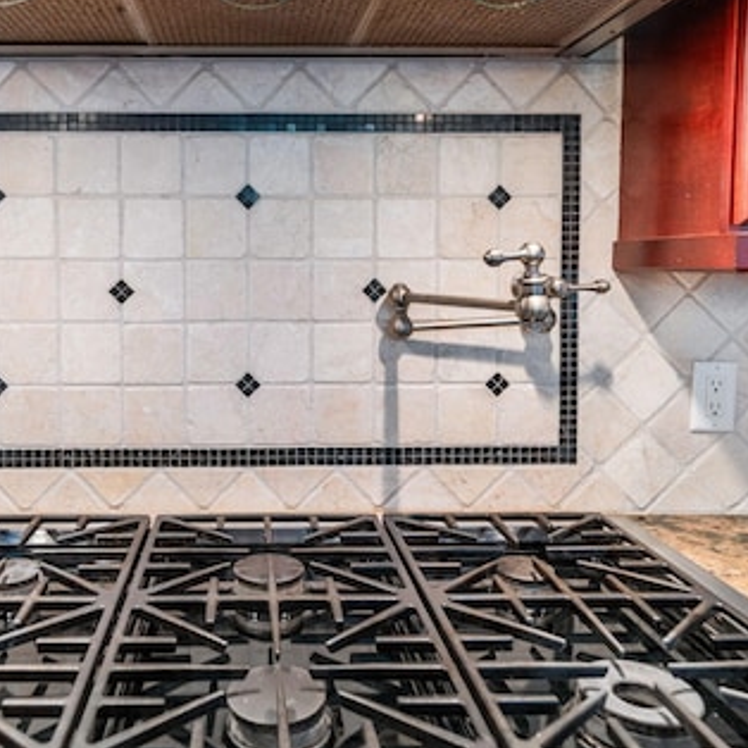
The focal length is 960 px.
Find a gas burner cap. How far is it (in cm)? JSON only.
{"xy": [644, 696], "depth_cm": 94.2}
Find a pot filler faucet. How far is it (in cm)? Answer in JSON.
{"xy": [518, 306], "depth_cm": 135.8}
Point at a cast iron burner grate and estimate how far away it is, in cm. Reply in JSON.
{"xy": [637, 668], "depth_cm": 98.4}
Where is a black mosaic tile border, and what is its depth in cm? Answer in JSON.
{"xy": [256, 451], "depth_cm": 147.9}
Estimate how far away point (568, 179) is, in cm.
146.5
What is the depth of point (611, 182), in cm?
146.4
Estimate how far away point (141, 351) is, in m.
1.470
